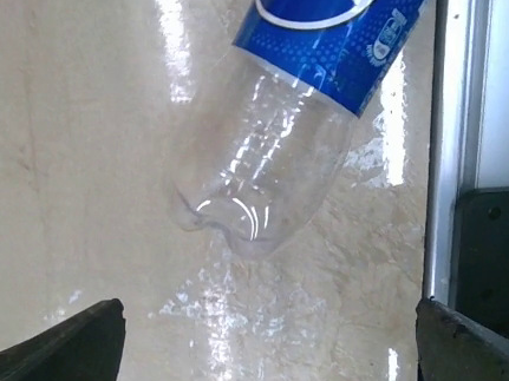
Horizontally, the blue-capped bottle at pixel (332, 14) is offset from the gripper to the right.
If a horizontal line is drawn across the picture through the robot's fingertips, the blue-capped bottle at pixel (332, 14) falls above it.
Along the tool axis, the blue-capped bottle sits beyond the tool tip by 80 millimetres.
